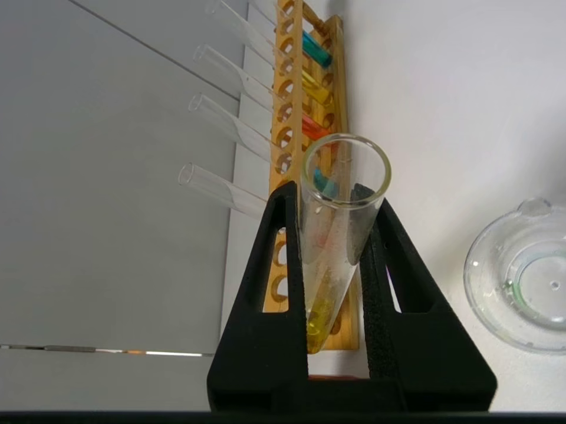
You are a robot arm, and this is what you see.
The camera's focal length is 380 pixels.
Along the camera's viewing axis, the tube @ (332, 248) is 11.3 centimeters out.
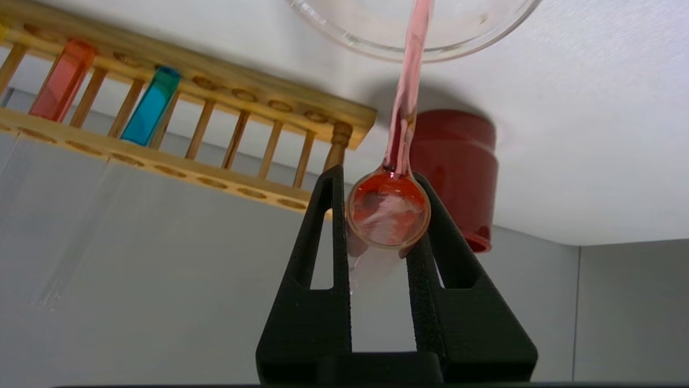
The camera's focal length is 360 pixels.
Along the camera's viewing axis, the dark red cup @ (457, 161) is 24.0 centimeters out.
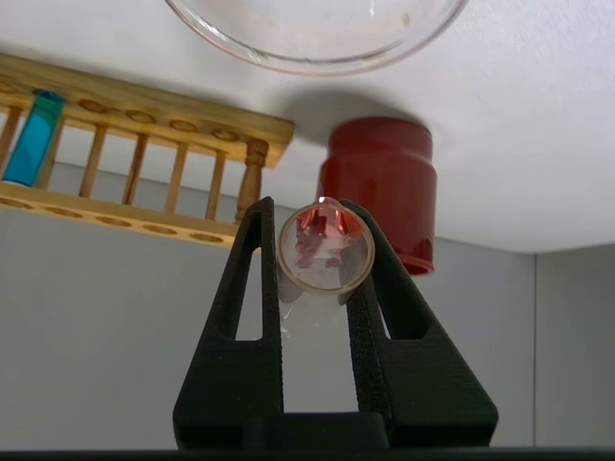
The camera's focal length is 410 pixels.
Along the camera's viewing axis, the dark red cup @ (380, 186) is 24.7 centimeters out.
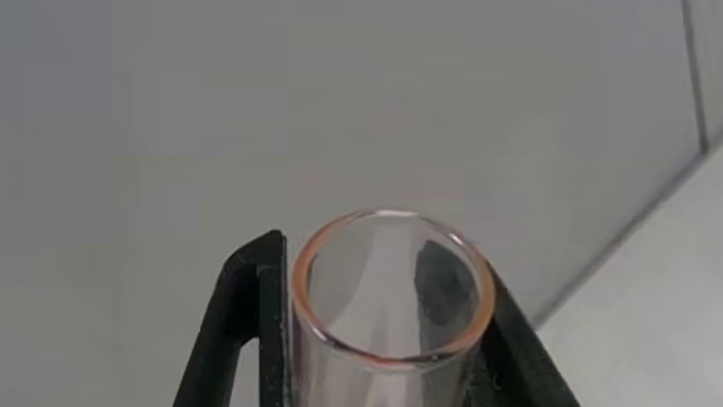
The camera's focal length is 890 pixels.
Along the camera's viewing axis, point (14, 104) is 26.6 centimeters out.
